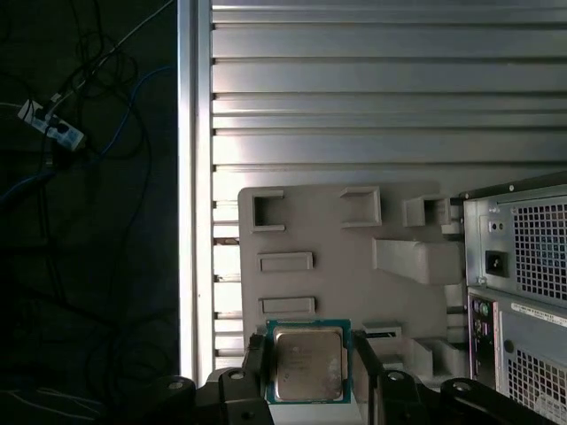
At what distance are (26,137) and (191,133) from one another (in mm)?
1125

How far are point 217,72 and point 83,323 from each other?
1134mm

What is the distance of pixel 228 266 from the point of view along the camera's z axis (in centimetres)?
37.9

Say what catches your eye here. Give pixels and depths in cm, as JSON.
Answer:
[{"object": "cpu", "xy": [307, 364], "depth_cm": 15.0}, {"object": "ribbed metal worktop", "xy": [373, 88], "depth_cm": 39.0}, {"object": "computer case", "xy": [523, 266], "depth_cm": 31.1}, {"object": "grey holder plate", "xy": [337, 266], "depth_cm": 37.3}]

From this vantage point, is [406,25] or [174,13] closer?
[406,25]

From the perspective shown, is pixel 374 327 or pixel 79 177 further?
pixel 79 177

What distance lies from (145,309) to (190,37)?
1027 millimetres

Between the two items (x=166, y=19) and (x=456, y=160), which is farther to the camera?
(x=166, y=19)

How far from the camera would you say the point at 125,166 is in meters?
1.21

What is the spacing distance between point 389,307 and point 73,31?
1.42m

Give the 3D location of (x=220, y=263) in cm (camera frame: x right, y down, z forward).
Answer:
(-6.9, 5.0, 37.9)

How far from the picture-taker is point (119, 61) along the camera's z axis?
4.021ft

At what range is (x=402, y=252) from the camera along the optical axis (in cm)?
28.5

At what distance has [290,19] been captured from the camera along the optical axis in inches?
15.41

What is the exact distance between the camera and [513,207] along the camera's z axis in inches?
12.55

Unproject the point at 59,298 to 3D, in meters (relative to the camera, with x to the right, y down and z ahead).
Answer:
(-0.761, 0.277, 1.178)

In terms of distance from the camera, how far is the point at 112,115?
1218 mm

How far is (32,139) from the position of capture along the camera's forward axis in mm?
1177
